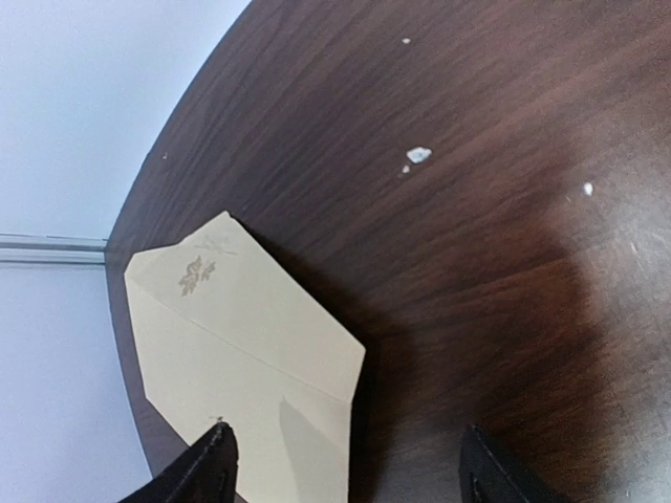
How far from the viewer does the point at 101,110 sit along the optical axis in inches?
9.20

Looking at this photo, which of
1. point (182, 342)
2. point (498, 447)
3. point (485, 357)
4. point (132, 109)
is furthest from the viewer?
point (132, 109)

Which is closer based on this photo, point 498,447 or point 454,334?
point 498,447

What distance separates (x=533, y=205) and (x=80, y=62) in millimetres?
304

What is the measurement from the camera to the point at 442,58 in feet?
0.350

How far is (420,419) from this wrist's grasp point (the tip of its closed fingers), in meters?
0.028

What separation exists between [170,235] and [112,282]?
17.0 centimetres

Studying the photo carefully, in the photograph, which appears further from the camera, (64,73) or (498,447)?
(64,73)

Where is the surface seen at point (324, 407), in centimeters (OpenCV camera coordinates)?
(-0.7, 5.0, 11.5)

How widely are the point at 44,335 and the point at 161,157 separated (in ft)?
0.890

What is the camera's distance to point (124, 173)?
0.308 m

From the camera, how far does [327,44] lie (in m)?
0.142

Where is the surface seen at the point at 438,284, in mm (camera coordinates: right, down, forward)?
(29, 7, 107)

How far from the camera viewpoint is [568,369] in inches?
3.16

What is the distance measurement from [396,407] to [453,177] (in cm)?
7.8

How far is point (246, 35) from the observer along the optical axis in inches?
7.35

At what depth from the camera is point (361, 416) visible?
0.404 ft

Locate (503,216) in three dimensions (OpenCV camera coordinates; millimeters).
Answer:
(46, -13, 94)

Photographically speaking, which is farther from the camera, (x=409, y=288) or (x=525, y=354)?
(x=409, y=288)

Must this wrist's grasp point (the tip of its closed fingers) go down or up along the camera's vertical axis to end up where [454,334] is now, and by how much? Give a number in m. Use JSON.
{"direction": "up", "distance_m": 0.031}

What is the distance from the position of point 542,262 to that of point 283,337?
93mm

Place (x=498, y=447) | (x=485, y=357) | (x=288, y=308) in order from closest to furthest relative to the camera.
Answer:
1. (x=498, y=447)
2. (x=485, y=357)
3. (x=288, y=308)

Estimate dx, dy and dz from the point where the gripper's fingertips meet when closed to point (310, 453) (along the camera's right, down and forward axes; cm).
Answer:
(-1.4, 2.3, 3.2)

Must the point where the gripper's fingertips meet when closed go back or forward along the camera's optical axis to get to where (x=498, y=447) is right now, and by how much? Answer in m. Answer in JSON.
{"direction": "back", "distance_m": 0.018}

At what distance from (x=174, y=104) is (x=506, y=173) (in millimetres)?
279

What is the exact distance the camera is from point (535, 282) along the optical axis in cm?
8.8

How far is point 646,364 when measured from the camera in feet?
0.218
